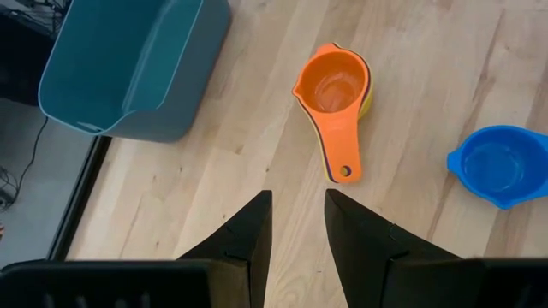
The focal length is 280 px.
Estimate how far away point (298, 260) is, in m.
0.31
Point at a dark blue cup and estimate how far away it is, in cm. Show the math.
Location: (497, 162)
Opposite edges: (497, 126), (497, 205)
Apparent span = 205 - 126 = 79 px
Actual span ≈ 6.8 cm
Distance from the camera = focal length · actual span / apparent span = 280 · 6.8 / 79 = 24.1 cm
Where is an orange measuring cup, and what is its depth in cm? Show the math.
Location: (334, 86)
Opposite edges: (323, 160), (338, 46)
Apparent span = √((338 - 323)² + (160 - 46)²) = 115 px
Actual span ≈ 11.8 cm
Distance from the camera = focal length · actual span / apparent span = 280 · 11.8 / 115 = 28.7 cm
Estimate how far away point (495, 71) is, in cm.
27.2
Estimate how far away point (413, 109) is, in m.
0.29
